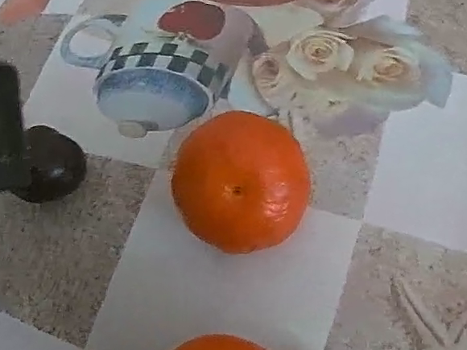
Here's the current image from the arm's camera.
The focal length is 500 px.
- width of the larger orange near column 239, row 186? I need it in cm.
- About 3.6 centimeters.
